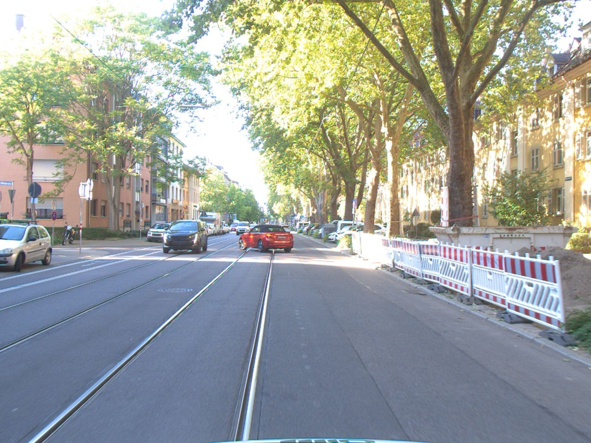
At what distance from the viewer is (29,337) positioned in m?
7.82

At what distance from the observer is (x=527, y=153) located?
4311cm

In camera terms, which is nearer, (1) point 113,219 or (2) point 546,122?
(2) point 546,122

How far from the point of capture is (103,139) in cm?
4683

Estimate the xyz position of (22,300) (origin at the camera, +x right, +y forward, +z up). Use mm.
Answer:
(-5163, 11305, -1431)

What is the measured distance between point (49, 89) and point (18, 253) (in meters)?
20.7

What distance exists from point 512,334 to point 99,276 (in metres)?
11.6

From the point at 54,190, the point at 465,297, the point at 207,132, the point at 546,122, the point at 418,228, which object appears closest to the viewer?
the point at 465,297

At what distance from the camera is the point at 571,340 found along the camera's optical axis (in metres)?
8.11

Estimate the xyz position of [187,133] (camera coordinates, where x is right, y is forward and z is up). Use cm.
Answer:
(-1001, 5523, 775)

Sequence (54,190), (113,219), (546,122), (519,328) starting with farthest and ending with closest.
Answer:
(113,219), (54,190), (546,122), (519,328)

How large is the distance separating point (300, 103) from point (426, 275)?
15.1 m

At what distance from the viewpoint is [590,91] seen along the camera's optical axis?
1351 inches

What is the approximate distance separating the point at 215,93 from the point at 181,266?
32137mm

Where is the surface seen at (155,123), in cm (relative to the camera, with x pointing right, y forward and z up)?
(-1114, 4748, 745)

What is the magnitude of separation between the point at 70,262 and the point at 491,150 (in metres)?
37.9

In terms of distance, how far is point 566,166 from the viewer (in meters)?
36.2

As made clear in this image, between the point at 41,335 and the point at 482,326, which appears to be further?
the point at 482,326

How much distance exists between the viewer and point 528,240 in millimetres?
15890

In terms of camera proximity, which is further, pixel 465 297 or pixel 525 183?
pixel 525 183

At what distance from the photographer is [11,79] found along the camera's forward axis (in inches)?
1404

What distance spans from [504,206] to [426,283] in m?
24.0

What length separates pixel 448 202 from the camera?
1986 cm
